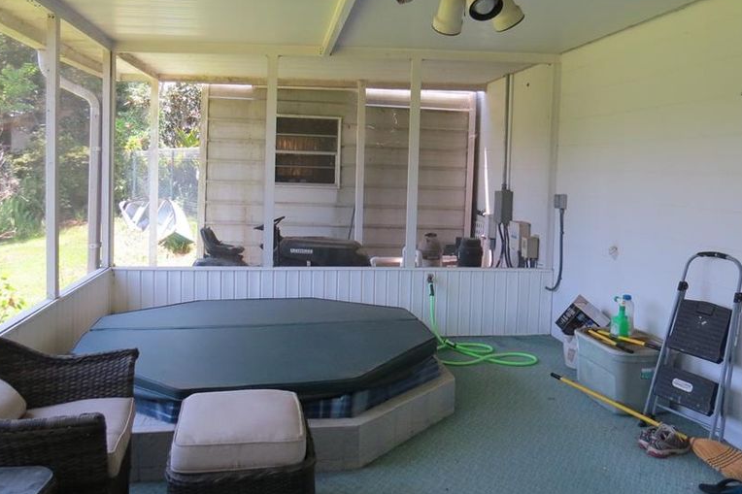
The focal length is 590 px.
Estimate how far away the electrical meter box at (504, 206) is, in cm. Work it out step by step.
Edge pixels: (504, 187), (502, 224)
True size ≈ 41.1 cm
Apparent size = √((504 − 502)² + (224 − 187)²) = 37 px
Distance = focal length × true size / apparent size = 590 × 41.1 / 37 = 655.4 cm
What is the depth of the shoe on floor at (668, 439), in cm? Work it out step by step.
Edge pixels: (640, 444), (690, 444)
True size ≈ 28.6 cm
Apparent size = 690 − 640 = 50 px
Distance = focal length × true size / apparent size = 590 × 28.6 / 50 = 337.5 cm
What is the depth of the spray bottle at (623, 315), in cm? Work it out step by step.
Edge pixels: (624, 294), (624, 336)
True size ≈ 30.9 cm
Apparent size = 336 − 294 = 42 px
Distance = focal length × true size / apparent size = 590 × 30.9 / 42 = 434.1 cm
